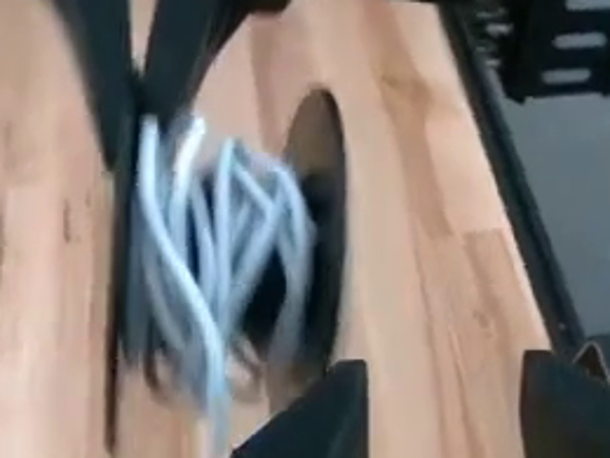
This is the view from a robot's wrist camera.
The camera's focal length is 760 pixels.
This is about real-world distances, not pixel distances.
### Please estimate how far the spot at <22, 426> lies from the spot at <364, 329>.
approx. 17.9 cm

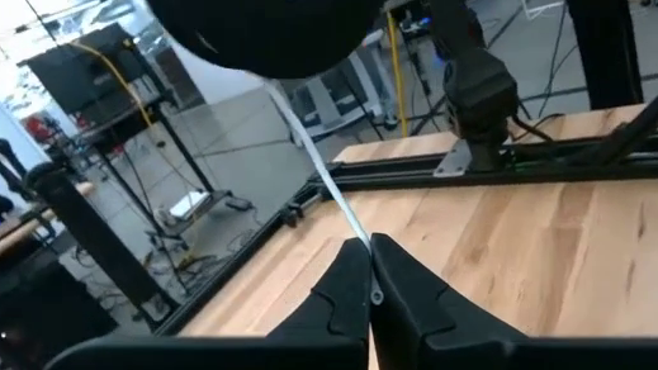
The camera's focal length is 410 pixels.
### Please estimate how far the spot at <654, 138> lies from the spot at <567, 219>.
approx. 15.2 cm

